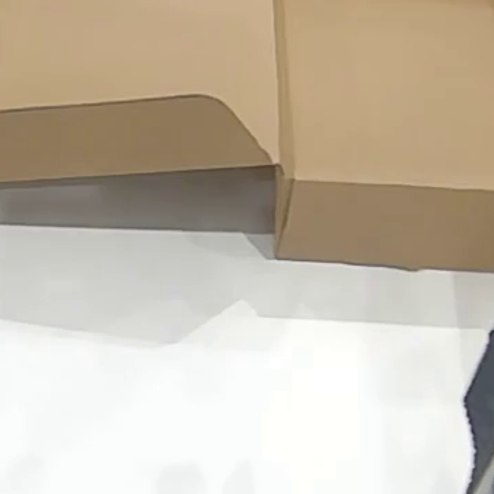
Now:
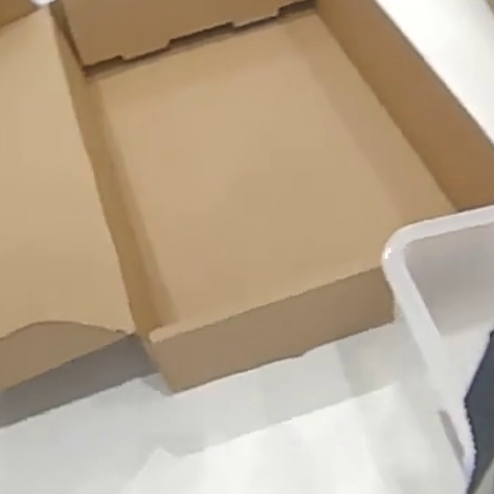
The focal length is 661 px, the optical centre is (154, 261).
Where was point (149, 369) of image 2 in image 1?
[263, 225]
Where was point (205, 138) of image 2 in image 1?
[376, 48]
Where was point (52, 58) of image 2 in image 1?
out of view
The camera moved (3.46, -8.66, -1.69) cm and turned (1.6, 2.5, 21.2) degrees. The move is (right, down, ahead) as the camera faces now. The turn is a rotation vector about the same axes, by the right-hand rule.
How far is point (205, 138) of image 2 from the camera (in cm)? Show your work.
In image 1: (376, 48)
Lens distortion: small
Without the rotation = (376, 48) rotated by (-1.6, -2.5, -21.2) degrees = (257, 11)
Shift in y = 11 − 138 = -127 px
Pixels from centre = 11 − 261 = -250 px
Depth = (focal length × move down − pixels from centre × move ahead) / shift = (661 × (-8.66) − (-250) × (-1.69)) / (-127) = (-5724.26 − 422.5) / (-127) = -6146.76 / (-127) = 48.4 cm
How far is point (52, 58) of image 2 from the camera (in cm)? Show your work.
In image 1: out of view, so can't triangulate
Depth by eye ≈ 45.8 cm
